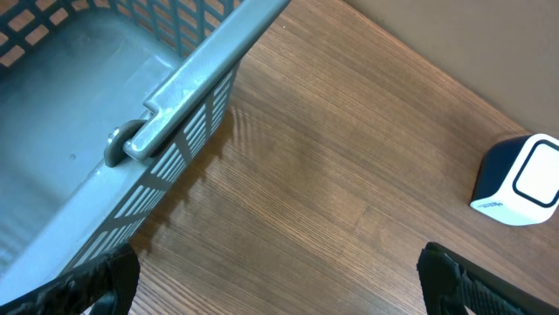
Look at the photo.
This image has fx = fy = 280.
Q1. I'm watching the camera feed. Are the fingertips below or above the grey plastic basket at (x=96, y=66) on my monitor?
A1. below

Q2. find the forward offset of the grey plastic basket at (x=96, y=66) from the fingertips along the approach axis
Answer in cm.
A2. 30.3

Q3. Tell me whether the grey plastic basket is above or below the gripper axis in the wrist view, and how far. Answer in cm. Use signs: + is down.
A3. -2.0

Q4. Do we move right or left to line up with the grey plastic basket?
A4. left

